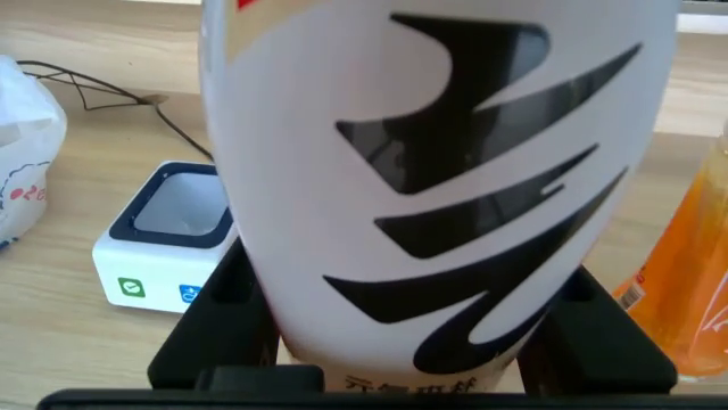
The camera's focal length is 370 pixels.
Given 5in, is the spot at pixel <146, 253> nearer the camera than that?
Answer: No
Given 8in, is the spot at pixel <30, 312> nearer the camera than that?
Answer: No
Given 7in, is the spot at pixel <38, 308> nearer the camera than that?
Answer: No
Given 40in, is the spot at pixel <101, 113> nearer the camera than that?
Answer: Yes
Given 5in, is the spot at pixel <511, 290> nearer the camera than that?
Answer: Yes
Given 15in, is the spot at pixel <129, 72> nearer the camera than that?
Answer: No
